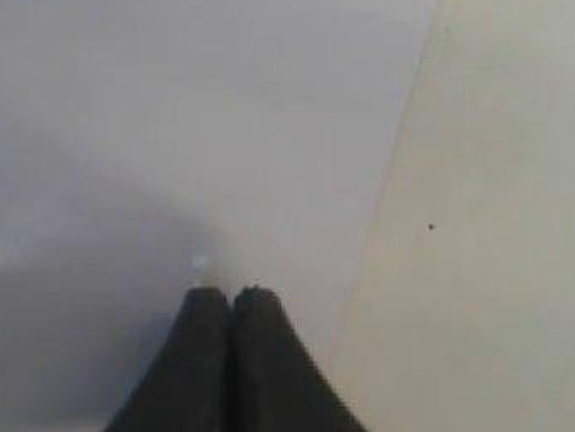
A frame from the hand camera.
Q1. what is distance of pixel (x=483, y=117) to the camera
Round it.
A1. about 0.15 meters

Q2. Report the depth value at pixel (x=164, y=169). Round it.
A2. about 0.12 meters

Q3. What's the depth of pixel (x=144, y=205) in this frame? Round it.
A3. about 0.12 meters

